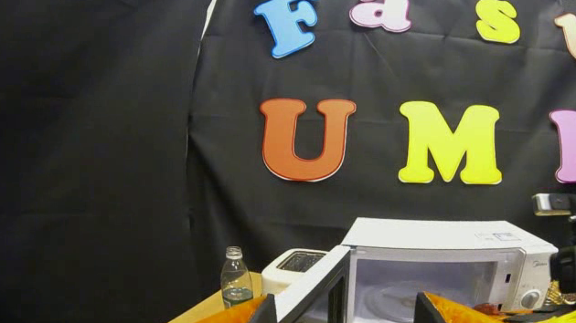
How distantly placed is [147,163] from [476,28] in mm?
1169

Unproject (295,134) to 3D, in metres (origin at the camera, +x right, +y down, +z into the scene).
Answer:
(0.022, -0.093, 0.891)

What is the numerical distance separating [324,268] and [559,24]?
1236mm

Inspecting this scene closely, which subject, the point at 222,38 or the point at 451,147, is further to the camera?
the point at 222,38

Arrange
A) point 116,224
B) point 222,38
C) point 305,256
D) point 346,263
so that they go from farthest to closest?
point 222,38 → point 116,224 → point 305,256 → point 346,263

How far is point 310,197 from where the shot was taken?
0.856m

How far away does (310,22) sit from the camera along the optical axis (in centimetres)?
92.7

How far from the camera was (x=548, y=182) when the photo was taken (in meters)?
0.635

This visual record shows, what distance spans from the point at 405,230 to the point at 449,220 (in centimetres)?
31.8

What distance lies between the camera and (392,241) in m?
0.456

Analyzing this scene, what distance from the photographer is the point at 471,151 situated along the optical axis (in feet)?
2.446

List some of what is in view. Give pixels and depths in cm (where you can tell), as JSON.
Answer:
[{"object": "water bottle", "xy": [236, 277]}, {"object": "microwave", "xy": [448, 237], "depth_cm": 45.4}, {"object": "toaster", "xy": [289, 267], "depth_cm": 53.2}]

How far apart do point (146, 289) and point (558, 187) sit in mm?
1339

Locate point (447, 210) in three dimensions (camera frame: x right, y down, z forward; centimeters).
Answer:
(46.0, 16.4, 74.9)

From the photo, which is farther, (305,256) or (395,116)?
(395,116)

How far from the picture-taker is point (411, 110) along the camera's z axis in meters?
0.811

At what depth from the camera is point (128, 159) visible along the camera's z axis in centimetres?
74.4

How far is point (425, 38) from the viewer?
0.806 meters
